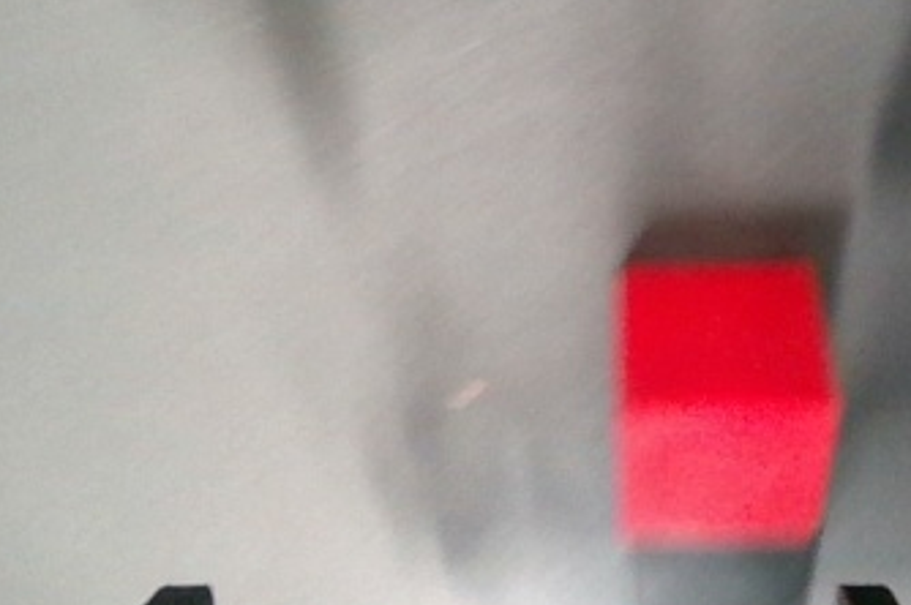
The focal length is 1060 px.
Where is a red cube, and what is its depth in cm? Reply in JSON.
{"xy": [726, 391], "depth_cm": 16.9}
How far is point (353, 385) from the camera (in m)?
0.21
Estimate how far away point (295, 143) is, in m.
0.18
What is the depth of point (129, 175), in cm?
17.9
